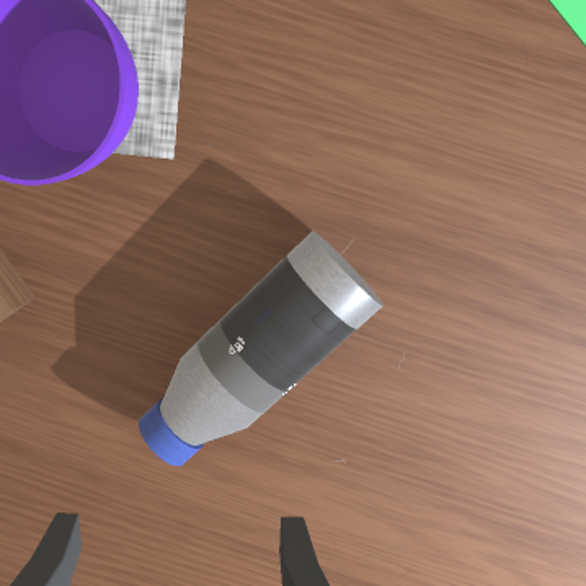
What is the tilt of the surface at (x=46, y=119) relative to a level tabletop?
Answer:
0°
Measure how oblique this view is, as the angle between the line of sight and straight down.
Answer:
12°
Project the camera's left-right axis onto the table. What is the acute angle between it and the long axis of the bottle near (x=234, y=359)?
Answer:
44°
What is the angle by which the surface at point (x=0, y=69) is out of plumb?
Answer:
16°
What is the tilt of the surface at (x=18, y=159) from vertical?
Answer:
10°
